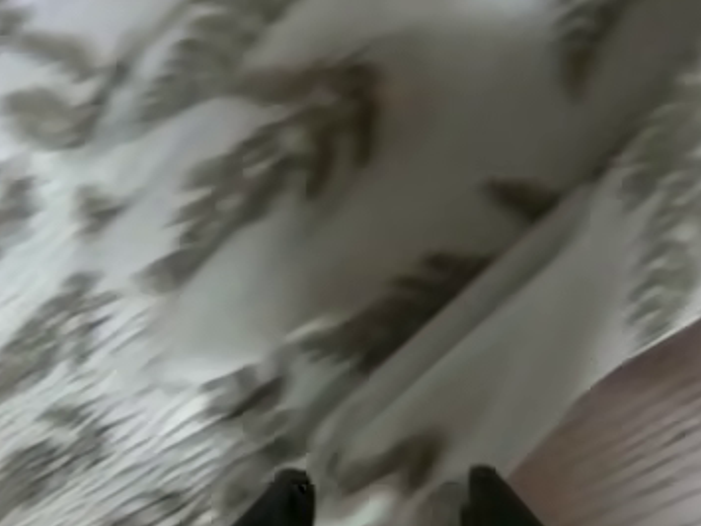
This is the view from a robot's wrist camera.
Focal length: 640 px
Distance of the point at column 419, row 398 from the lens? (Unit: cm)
Roughly 15.4 cm.
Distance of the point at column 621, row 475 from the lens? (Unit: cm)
Roughly 14.2 cm.
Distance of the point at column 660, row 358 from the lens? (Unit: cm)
Roughly 13.8 cm.
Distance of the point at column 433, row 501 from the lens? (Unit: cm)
Roughly 15.2 cm.
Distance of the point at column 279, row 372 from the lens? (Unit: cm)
Roughly 17.0 cm.
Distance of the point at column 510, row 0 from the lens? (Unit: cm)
Roughly 14.3 cm.
